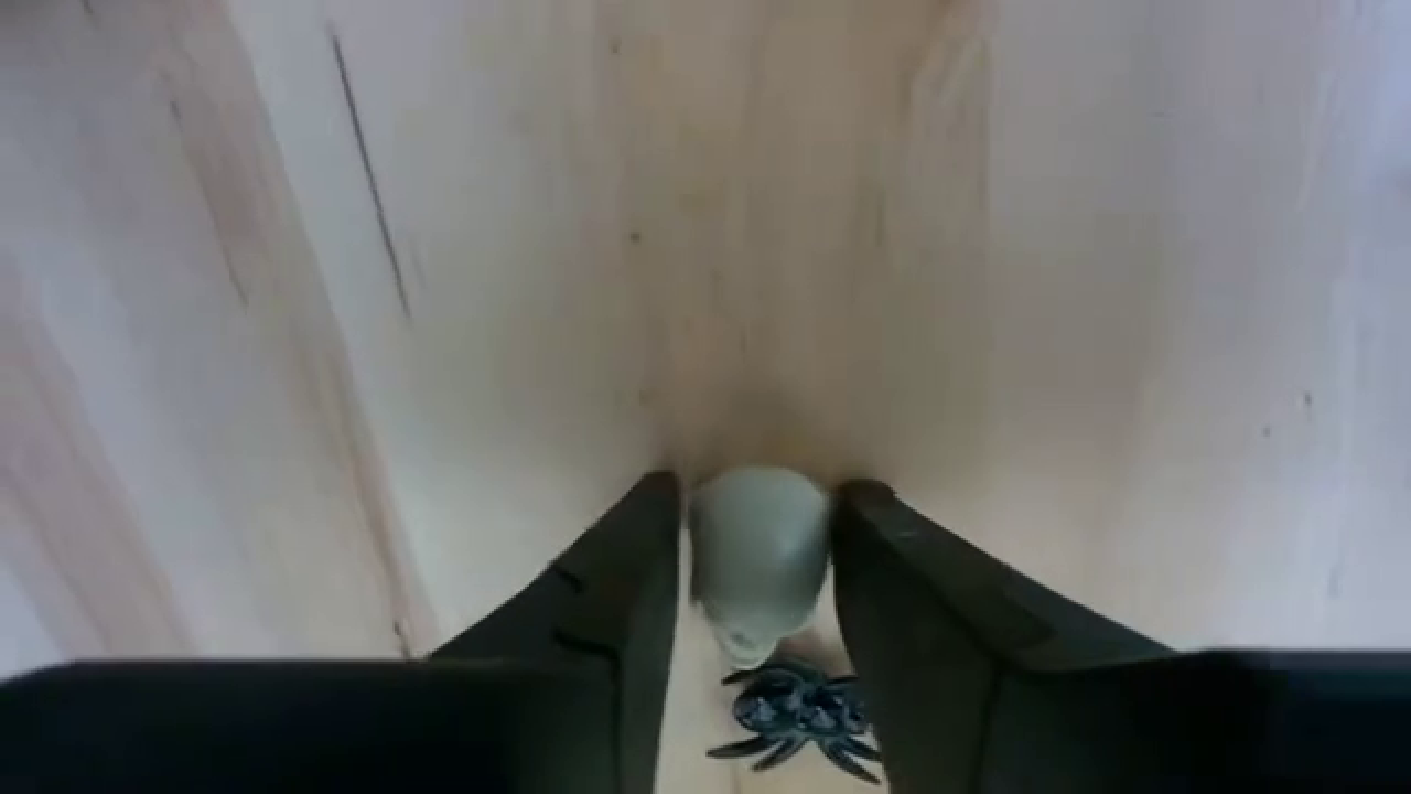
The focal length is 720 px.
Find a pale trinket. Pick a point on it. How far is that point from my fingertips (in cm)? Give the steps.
Where the fingertips would meet: pixel (766, 514), depth ≈ 10.9 cm
Pale trinket: pixel (757, 559), depth ≈ 9.1 cm
Ahead = object depth − fingertip depth = 9.1 − 10.9 = -1.8 cm
Right of the fingertips ≈ -0.3 cm
Down from the fingertips ≈ 0.3 cm
Distance = √(ahead² + right² + down²) = √((-1.8)² + (-0.3)² + 0.3²) = 1.8 cm
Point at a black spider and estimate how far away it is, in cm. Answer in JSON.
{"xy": [799, 711], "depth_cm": 10.5}
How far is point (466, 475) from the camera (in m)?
0.094
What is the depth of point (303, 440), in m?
0.093
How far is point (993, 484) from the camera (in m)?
0.092
